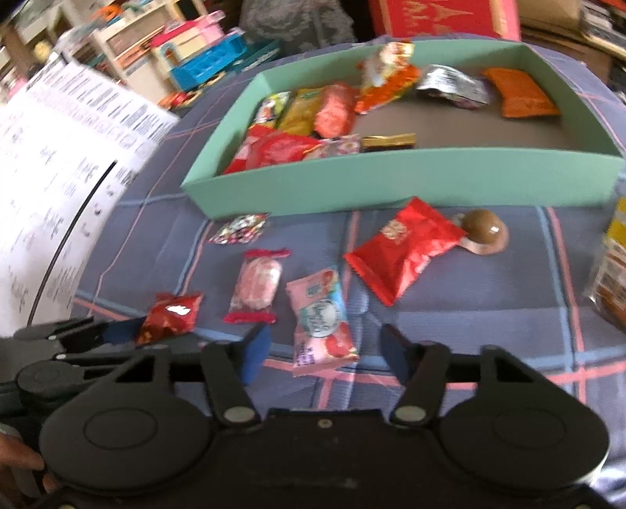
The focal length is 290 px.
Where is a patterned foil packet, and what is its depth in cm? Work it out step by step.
Location: (238, 229)
Edges: (237, 217), (239, 243)
Apparent span = sqrt((239 - 237)**2 + (243 - 217)**2) = 26 px
Physical span ~ 2.3 cm
Distance = focal length * physical span / apparent span = 290 * 2.3 / 26 = 25.7 cm
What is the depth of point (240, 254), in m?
0.25
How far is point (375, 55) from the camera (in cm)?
26.1
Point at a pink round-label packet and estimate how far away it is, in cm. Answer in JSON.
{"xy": [321, 317], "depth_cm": 18.4}
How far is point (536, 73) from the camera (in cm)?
22.5
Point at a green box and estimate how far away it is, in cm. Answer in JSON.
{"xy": [391, 180], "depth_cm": 20.0}
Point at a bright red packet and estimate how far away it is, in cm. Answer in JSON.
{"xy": [403, 252], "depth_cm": 18.6}
